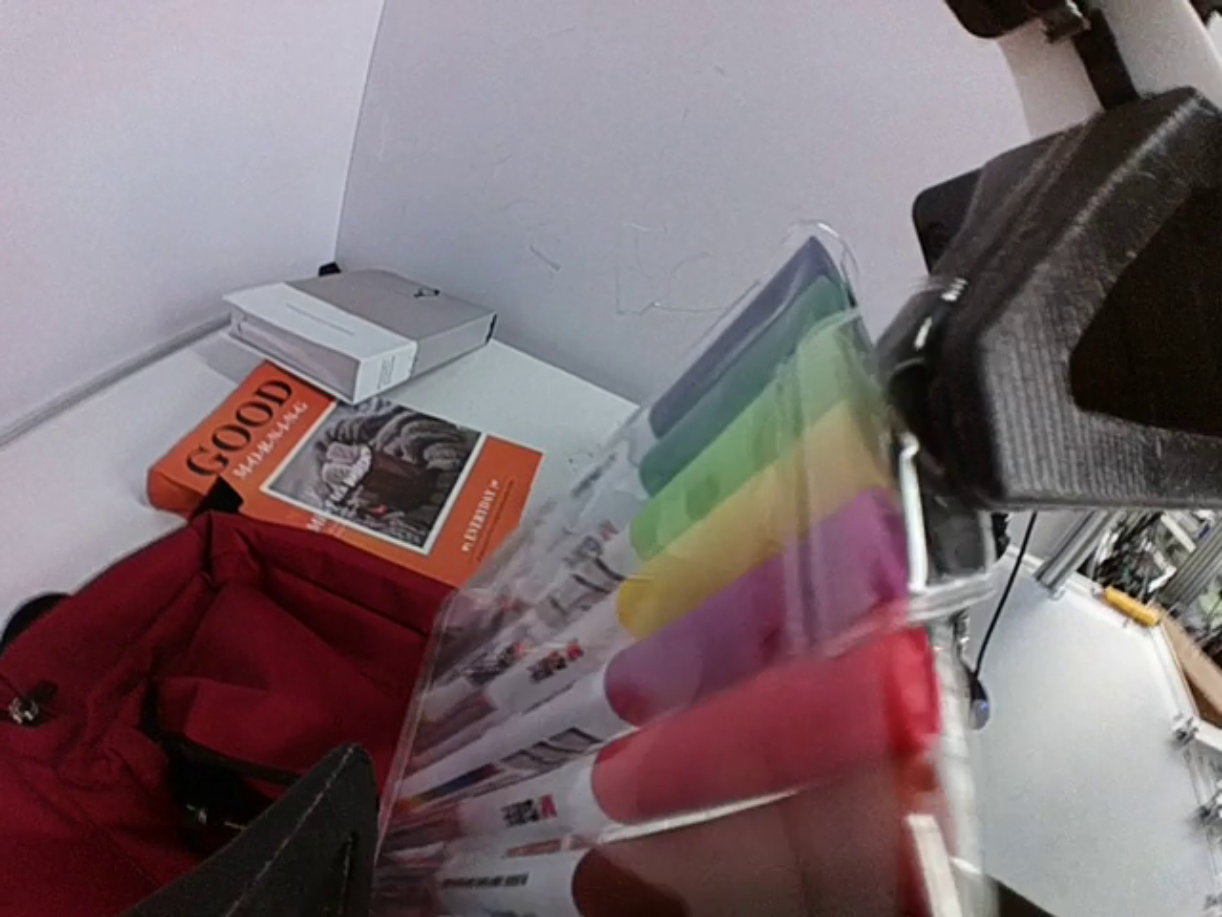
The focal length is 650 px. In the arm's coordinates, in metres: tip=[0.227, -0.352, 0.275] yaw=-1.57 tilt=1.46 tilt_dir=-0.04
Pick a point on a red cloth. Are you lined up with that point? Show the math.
Red cloth: at (273, 639)
Spot straight below the gripper: below the picture
Gap right in the picture ≈ -0.120 m
Gap up in the picture ≈ 0.156 m
Picture right, in the arm's axes = (cos(yaw), sin(yaw)) = (cos(-1.57), sin(-1.57)) = (0.001, -1.000)
Picture up, in the arm's axes = (-sin(yaw), cos(yaw)) = (1.000, 0.001)
Move = gap right × picture right + gap up × picture up = -0.120 × (0.001, -1.000) + 0.156 × (1.000, 0.001) = (0.156, 0.120) m
New position = tip + move = (0.227, -0.352) + (0.156, 0.120) = (0.383, -0.232) m
Length of the move = √(0.156² + 0.120²) = 0.197 m
Lined up (within 0.02 m)? 0.197 ≥ 0.02, so no
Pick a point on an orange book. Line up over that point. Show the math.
Orange book: at (401, 482)
Spot straight below the gripper: below the picture
Gap right in the picture ≈ -0.088 m
Gap up in the picture ≈ 0.340 m
Picture right, in the arm's axes = (cos(yaw), sin(yaw)) = (cos(-1.57), sin(-1.57)) = (0.001, -1.000)
Picture up, in the arm's axes = (-sin(yaw), cos(yaw)) = (1.000, 0.001)
Move = gap right × picture right + gap up × picture up = -0.088 × (0.001, -1.000) + 0.340 × (1.000, 0.001) = (0.340, 0.088) m
New position = tip + move = (0.227, -0.352) + (0.340, 0.088) = (0.567, -0.264) m
Length of the move = √(0.340² + 0.088²) = 0.351 m
Already lined up (within 0.02 m)? 0.351 ≥ 0.02, so no
